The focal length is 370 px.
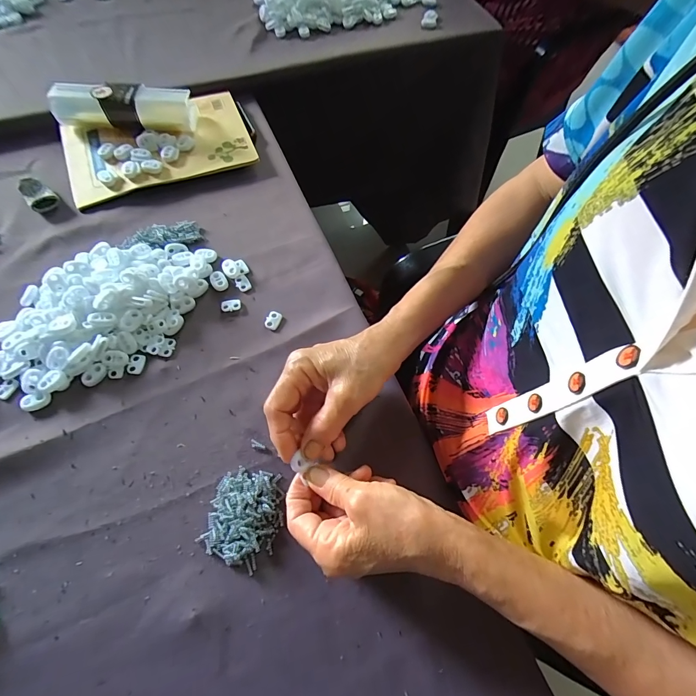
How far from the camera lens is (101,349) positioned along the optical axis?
330 mm

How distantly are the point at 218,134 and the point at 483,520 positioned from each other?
0.498 metres

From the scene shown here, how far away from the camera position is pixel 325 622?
263mm

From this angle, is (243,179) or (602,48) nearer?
(243,179)

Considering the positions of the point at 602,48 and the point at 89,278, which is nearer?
the point at 89,278

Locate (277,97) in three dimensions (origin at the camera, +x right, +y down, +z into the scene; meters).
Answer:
(-0.100, -0.354, 0.523)

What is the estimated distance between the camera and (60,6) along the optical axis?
22.64 inches

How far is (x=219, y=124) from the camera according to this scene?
0.463 meters

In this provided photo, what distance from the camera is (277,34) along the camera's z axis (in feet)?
1.809

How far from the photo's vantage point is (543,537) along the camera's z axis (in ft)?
0.790

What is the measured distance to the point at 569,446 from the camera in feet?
0.658

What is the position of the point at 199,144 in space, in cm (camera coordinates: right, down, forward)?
(-17.8, -24.4, 44.5)

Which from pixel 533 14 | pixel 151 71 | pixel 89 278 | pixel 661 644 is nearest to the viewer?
pixel 661 644

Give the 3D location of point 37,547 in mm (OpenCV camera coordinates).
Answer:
(-230, 148, 274)

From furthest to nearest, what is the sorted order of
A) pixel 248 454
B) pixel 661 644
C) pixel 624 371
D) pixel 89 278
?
1. pixel 89 278
2. pixel 248 454
3. pixel 661 644
4. pixel 624 371

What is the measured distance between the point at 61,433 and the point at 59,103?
0.385 meters

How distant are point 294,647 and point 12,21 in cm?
86.1

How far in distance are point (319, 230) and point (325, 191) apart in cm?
35.0

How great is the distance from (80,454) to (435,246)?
407 millimetres

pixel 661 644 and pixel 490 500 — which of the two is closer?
pixel 661 644

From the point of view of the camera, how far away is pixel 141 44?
20.91 inches

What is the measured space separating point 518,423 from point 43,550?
1.142 ft

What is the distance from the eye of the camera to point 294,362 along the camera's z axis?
26.8 centimetres
